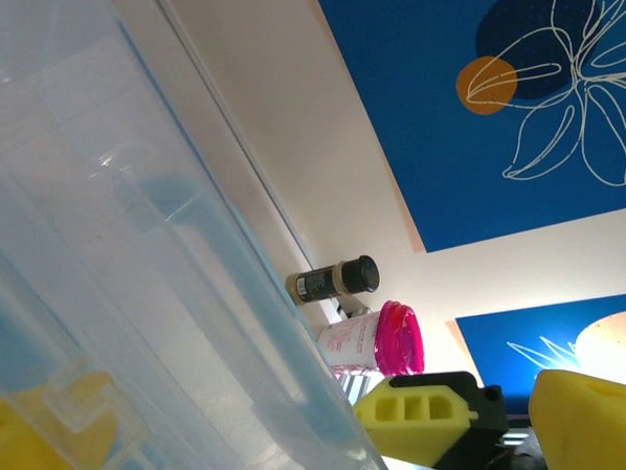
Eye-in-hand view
distance camera to the dark bottle at pixel (x=332, y=280) ... 18 in
distance camera to the pink-lidded cup at pixel (x=366, y=342) ... 18 in
distance camera to the surface at (x=352, y=345) ... 19 in
